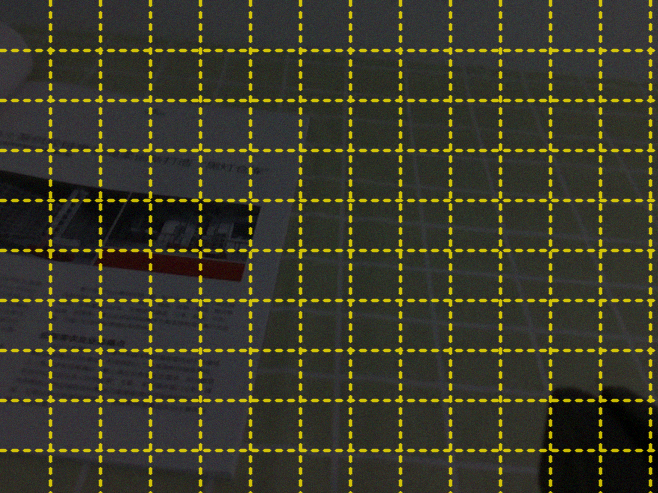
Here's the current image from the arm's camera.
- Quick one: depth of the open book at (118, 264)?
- ~35.2cm
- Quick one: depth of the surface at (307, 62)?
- ~55.2cm
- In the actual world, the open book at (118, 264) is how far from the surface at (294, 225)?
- ~10.0cm
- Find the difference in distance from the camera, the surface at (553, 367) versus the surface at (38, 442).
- ~6.0cm
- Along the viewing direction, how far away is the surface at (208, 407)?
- ~29.0cm
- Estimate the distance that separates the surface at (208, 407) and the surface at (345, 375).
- ~6.4cm
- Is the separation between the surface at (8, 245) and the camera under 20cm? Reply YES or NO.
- NO
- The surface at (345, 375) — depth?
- ~31.2cm
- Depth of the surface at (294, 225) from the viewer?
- ~39.2cm
